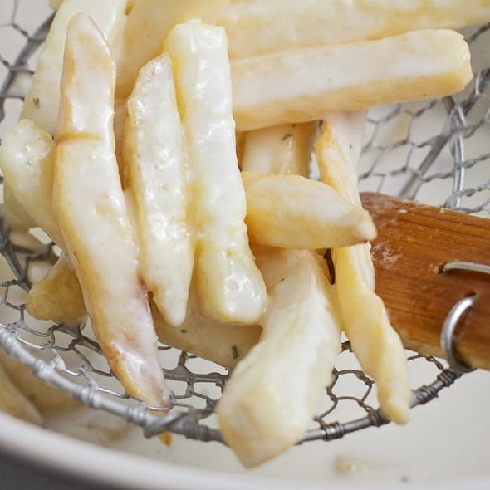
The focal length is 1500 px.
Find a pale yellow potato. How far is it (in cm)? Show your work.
Location: (103, 216)
Endpoints: (73, 19), (133, 395)
Size in the image = sqrt((133 - 73)^2 + (395 - 19)^2) = 381 px
Real size: about 7.3 cm
Depth = focal length * real size / size in the image = 1500 * 7.3 / 381 = 28.7 cm
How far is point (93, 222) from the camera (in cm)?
28.5
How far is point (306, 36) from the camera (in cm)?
32.2
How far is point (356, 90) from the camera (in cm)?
31.2
